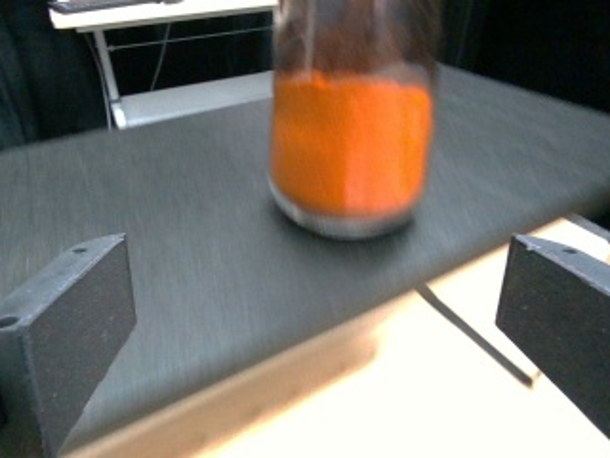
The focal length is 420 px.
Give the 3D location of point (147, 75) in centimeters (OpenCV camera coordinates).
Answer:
(-69.6, -67.9, 177.6)

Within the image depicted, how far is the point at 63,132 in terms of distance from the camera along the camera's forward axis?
1828 millimetres

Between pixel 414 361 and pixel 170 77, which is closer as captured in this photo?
pixel 414 361

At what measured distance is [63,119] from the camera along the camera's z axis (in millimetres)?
1799

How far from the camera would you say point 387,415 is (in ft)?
1.03

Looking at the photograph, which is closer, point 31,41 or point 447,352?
point 447,352

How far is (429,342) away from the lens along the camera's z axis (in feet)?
1.20

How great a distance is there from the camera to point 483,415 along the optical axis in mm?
317

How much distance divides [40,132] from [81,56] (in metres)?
0.40

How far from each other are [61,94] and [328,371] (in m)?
1.91

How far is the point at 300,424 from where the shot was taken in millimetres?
303

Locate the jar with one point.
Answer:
(351, 144)

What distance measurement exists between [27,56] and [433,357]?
1961 millimetres

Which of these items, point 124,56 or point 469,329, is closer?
point 469,329

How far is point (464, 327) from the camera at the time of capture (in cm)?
38.2

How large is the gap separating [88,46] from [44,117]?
380 millimetres

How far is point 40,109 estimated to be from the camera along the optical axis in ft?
5.72

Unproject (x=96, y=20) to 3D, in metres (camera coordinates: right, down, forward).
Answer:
(-0.630, -0.631, 1.197)
